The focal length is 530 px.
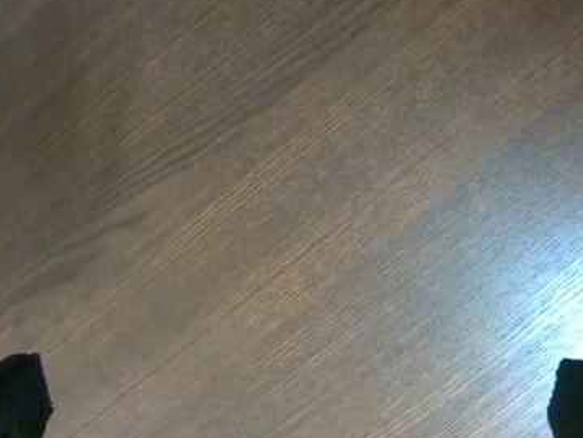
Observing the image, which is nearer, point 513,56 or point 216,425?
point 513,56

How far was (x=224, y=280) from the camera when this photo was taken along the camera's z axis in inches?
12.16

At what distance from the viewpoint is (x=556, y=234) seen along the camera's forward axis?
29.5 centimetres

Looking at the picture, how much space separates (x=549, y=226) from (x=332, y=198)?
122 millimetres

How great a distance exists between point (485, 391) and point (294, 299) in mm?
120

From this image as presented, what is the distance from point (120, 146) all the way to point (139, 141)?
1.2cm

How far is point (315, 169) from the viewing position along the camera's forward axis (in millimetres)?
300

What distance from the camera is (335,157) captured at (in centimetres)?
29.9

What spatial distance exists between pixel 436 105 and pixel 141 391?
0.780ft

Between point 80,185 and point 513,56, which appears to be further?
point 80,185

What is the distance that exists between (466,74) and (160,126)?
0.18m

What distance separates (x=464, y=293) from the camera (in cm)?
30.1

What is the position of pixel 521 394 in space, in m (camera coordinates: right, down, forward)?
(0.130, 0.099, 0.303)

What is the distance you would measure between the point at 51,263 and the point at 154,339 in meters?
0.07

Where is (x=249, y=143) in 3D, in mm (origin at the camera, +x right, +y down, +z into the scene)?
(-24, -44, 302)

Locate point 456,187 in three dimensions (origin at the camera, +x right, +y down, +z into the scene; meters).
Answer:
(0.093, -0.018, 0.296)

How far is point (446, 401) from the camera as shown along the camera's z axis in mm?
306

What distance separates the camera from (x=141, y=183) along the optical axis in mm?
308

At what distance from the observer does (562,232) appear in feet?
0.97

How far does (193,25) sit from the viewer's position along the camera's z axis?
29.8 cm
